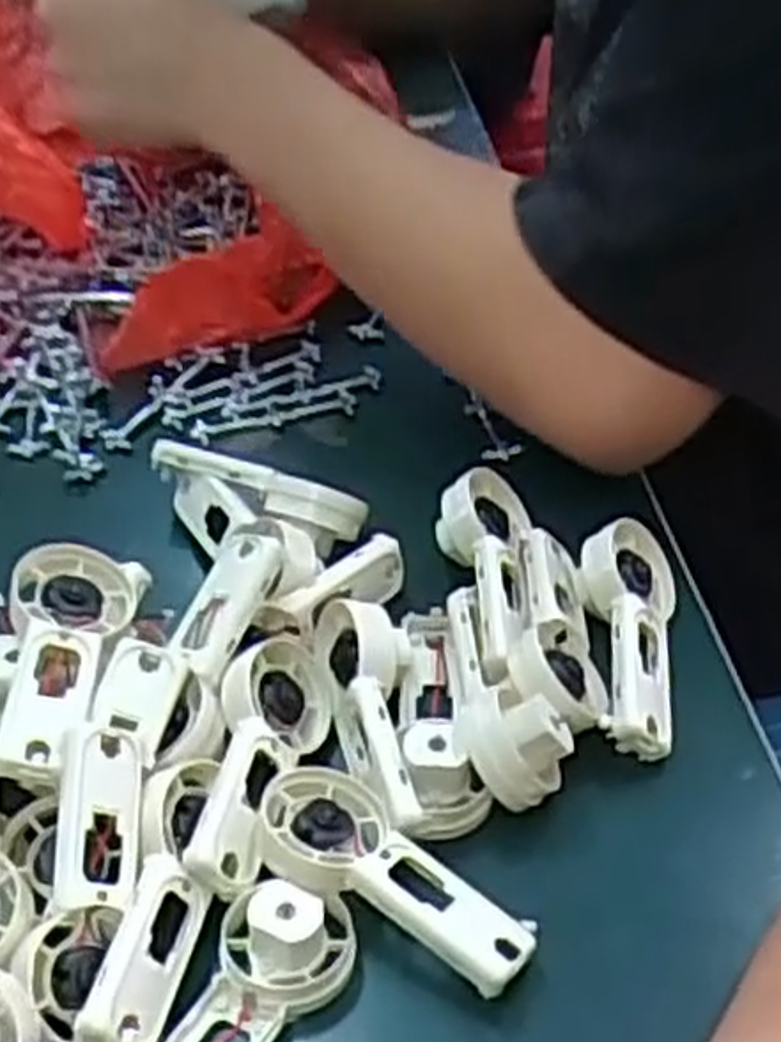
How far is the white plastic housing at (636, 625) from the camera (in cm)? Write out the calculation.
Edge pixels: (618, 519), (657, 761)
True span ≈ 8.7 cm
Apparent span = √((657 − 618)² + (761 − 519)²) = 245 px
Focal length ≈ 1290 px
Distance = focal length × true span / apparent span = 1290 × 8.7 / 245 = 45.8 cm
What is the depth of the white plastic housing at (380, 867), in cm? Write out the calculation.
Edge pixels: (263, 795), (532, 955)
True span ≈ 9.5 cm
Apparent span = √((532 − 263)² + (955 − 795)²) = 313 px
Distance = focal length × true span / apparent span = 1290 × 9.5 / 313 = 39.2 cm
